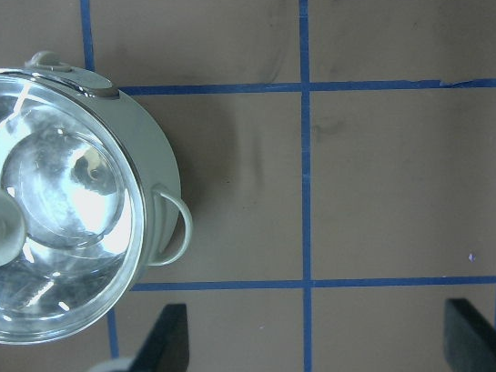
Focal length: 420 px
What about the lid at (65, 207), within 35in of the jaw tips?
Yes
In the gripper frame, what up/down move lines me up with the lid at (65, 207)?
1.0in down
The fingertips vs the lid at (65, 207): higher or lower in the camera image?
Lower
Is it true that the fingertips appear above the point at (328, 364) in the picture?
Yes
